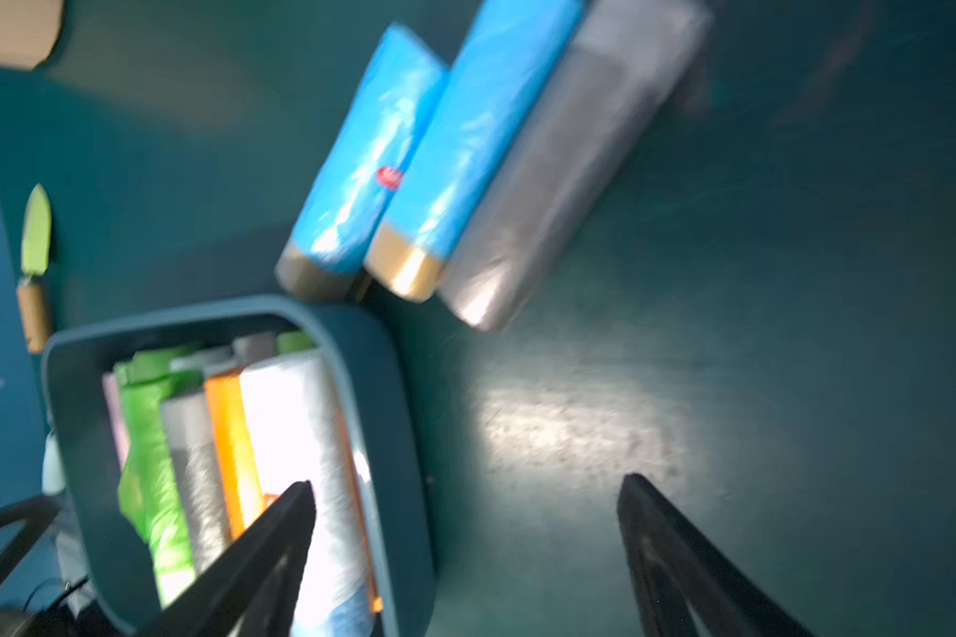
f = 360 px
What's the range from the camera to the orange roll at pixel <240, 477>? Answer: 0.203 m
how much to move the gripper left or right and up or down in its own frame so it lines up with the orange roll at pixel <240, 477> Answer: 0.124 m left and 0.084 m down
